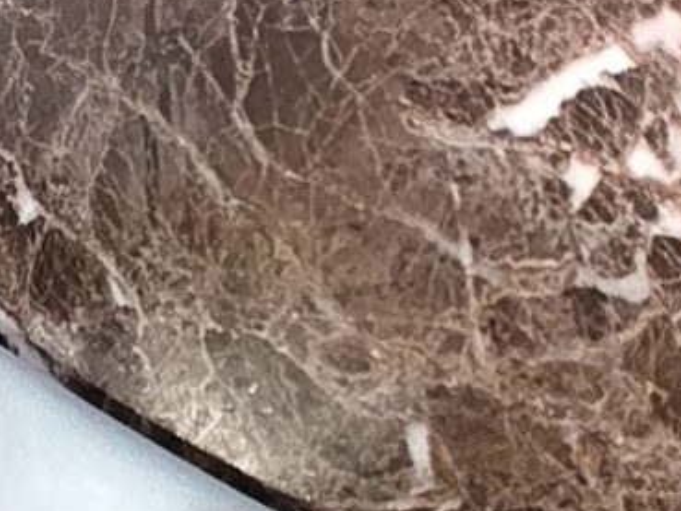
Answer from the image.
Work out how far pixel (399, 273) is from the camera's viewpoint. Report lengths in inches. Approx. 3.9 in
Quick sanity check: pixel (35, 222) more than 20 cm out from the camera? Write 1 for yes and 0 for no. 0
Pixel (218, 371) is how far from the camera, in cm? Approx. 10.8 cm
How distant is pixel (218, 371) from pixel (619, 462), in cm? Approx. 6.8 cm
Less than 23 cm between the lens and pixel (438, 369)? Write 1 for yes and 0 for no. 1
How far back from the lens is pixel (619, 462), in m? Approx. 0.088 m
